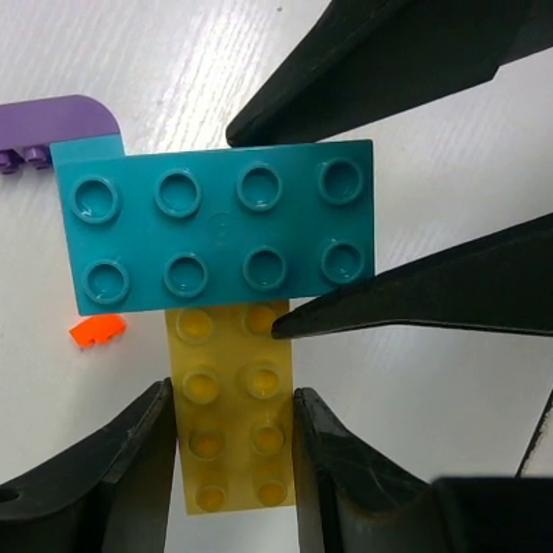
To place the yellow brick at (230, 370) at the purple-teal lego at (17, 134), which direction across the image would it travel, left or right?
Left.
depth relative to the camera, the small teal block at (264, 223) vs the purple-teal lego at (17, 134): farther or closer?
Closer.
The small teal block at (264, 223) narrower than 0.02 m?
No.
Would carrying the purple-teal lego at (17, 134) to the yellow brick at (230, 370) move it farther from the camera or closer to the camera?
Closer.
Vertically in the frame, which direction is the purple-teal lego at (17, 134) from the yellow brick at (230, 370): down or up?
Up.
